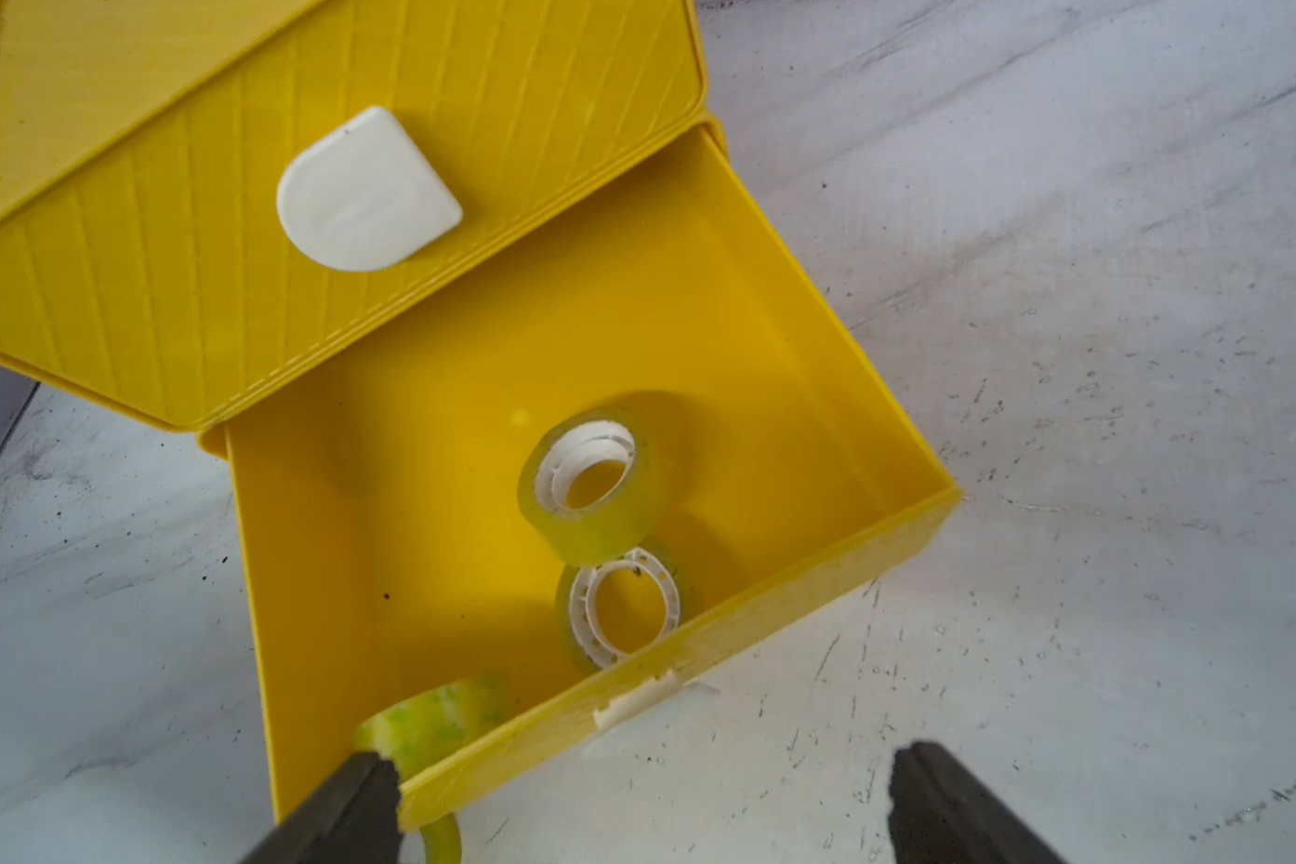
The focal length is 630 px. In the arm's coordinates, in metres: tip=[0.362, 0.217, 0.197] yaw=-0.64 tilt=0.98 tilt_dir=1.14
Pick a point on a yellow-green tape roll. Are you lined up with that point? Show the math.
Yellow-green tape roll: at (595, 531)
Going straight down, the gripper lands at: (776, 778)
Gap right in the image: about -0.037 m
Gap up in the image: about 0.063 m
Image right, in the arm's axes = (cos(yaw), sin(yaw)) = (cos(-0.64), sin(-0.64)) = (0.802, -0.597)
Image up, in the arm's axes = (-sin(yaw), cos(yaw)) = (0.597, 0.802)
Move = gap right * image right + gap up * image up = -0.037 * (0.802, -0.597) + 0.063 * (0.597, 0.802) = (0.008, 0.073) m
Target = tip + move = (0.362, 0.217) + (0.008, 0.073) = (0.370, 0.290) m
Distance to move = sqrt(0.008^2 + 0.073^2) = 0.073 m
Lined up (within 0.02 m)? 0.073 >= 0.02, so no
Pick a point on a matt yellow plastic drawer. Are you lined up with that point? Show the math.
Matt yellow plastic drawer: at (186, 23)
Going straight down, the gripper lands at: (776, 778)
Gap right in the image: about -0.096 m
Gap up in the image: about 0.144 m
Image right, in the arm's axes = (cos(yaw), sin(yaw)) = (cos(-0.64), sin(-0.64)) = (0.802, -0.597)
Image up, in the arm's axes = (-sin(yaw), cos(yaw)) = (0.597, 0.802)
Move = gap right * image right + gap up * image up = -0.096 * (0.802, -0.597) + 0.144 * (0.597, 0.802) = (0.009, 0.173) m
Target = tip + move = (0.362, 0.217) + (0.009, 0.173) = (0.371, 0.390) m
Distance to move = sqrt(0.009^2 + 0.173^2) = 0.173 m
Lined up (within 0.02 m)? 0.173 >= 0.02, so no
